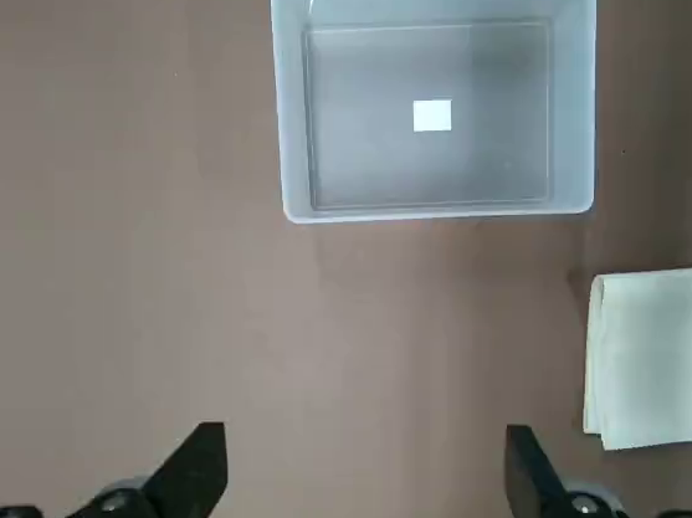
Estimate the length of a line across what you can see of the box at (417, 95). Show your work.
Real span: about 32.5 cm
Endpoints: (277, 101), (594, 89)
Apparent span = sqrt((594 - 277)^2 + (101 - 89)^2) = 317 px
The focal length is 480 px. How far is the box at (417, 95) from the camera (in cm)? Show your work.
Distance = focal length * real span / apparent span = 480 * 32.5 / 317 = 49.2 cm
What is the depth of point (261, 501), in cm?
64.8
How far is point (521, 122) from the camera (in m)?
0.587
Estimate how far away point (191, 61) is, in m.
0.576
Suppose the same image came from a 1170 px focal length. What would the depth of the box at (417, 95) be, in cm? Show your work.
Distance = focal length * real span / apparent span = 1170 * 32.5 / 317 = 120.0 cm
